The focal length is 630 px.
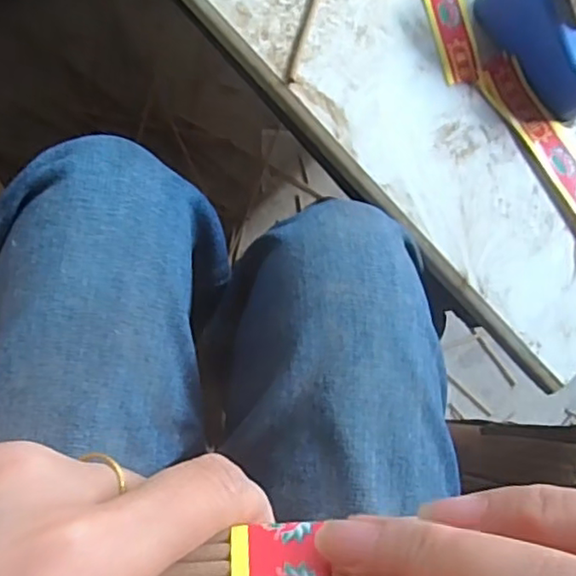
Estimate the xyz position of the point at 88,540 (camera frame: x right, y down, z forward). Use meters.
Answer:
(-0.037, 0.047, 0.114)

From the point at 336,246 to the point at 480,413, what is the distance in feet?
1.86

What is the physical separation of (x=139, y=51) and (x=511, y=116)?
1.855 ft

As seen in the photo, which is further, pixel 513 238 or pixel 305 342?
pixel 513 238

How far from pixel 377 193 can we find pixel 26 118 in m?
0.58

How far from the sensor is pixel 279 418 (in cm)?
34.2

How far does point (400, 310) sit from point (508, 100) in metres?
0.17

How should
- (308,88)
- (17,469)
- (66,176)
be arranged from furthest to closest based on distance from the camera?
(308,88)
(66,176)
(17,469)

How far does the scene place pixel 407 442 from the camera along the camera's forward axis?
0.34 metres

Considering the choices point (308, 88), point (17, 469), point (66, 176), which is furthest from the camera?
point (308, 88)

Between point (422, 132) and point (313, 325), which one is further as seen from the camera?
point (422, 132)

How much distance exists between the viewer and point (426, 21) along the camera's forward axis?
1.350 ft

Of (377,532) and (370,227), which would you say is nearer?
(377,532)

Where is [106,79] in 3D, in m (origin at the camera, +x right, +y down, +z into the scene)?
(-0.239, -0.273, 0.813)

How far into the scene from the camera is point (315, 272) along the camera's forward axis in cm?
34.8

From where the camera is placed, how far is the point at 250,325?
38.6cm

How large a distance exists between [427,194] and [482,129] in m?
0.06

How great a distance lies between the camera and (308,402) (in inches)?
13.29

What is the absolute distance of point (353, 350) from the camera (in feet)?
1.11

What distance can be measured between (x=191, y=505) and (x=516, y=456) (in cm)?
37.7

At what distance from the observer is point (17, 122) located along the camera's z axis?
78.2 cm

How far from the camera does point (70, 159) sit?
1.110 feet

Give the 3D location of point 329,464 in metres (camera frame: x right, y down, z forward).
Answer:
(0.021, 0.093, 0.330)
